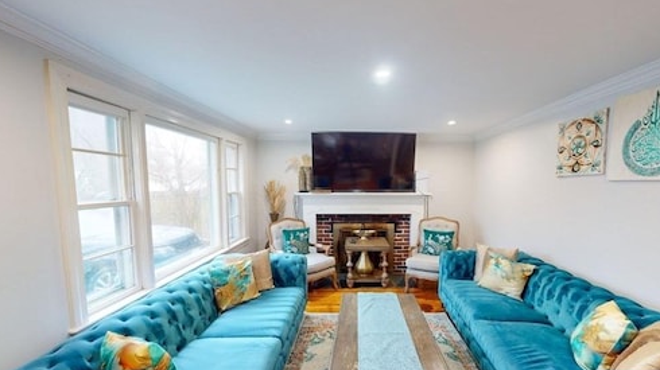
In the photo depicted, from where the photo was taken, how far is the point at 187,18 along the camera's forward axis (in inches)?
60.2

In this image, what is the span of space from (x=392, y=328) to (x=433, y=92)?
1.96 metres

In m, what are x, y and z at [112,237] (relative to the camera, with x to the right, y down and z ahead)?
(-1.52, 0.39, 2.29)

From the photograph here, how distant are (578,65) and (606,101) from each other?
699 mm

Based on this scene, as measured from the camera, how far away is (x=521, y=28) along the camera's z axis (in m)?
1.44

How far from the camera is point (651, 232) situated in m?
1.73

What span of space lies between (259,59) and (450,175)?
3790 mm

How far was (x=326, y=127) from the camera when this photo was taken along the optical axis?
4209 mm

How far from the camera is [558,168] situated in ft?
8.89

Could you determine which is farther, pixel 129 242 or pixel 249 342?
pixel 129 242

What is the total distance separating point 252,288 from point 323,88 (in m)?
1.85

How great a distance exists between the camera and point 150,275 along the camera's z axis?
2.49 metres

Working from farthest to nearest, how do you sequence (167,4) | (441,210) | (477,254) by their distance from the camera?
(441,210), (477,254), (167,4)

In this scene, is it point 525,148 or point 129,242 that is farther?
point 525,148

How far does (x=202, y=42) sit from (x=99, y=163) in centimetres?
115

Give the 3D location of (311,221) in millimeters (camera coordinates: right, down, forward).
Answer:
(-234, 606, 4753)

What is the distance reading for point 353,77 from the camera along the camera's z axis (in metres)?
2.22

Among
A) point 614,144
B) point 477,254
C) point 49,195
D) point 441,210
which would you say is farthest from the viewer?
point 441,210

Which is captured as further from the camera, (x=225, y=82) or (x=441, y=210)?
(x=441, y=210)

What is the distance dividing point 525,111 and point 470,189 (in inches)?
75.8

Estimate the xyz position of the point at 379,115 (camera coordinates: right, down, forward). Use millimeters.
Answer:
(604, -784, 3413)

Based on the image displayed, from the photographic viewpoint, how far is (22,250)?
5.17 ft

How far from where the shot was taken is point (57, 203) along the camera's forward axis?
1.77 metres
